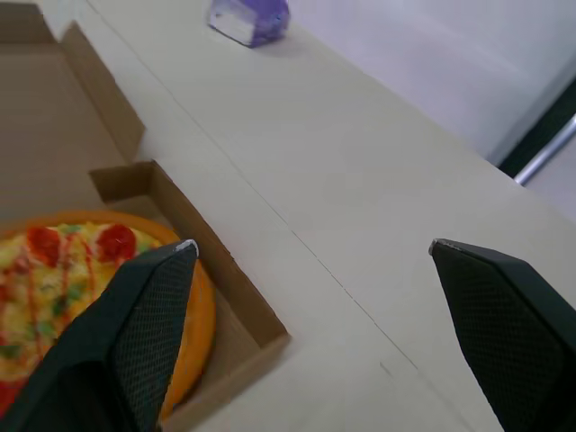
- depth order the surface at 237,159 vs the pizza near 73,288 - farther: surface at 237,159
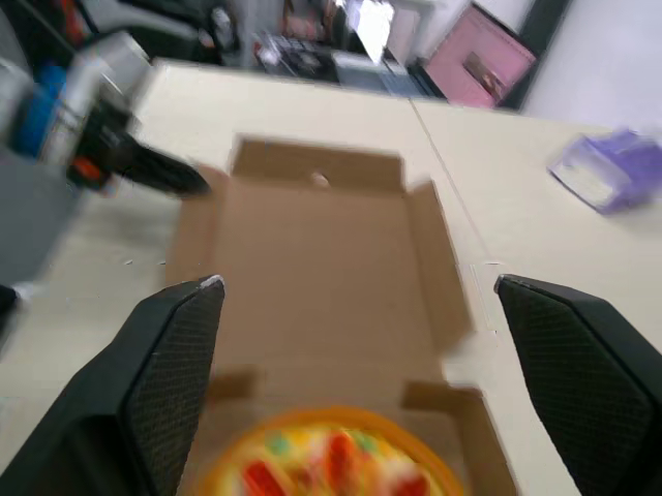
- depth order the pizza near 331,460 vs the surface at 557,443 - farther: pizza near 331,460
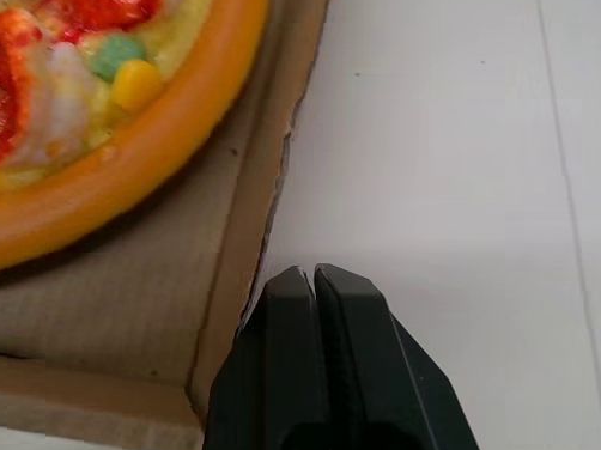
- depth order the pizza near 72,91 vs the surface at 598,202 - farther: surface at 598,202
